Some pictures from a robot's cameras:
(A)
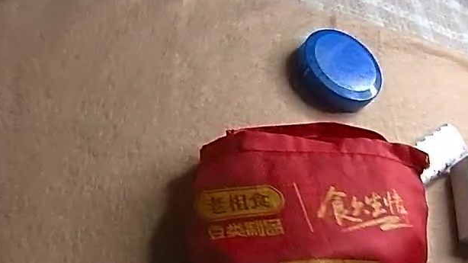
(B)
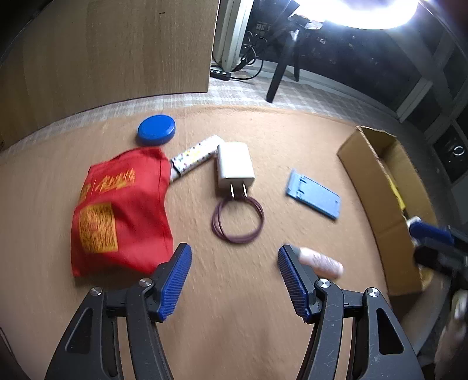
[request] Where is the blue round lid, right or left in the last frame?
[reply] left
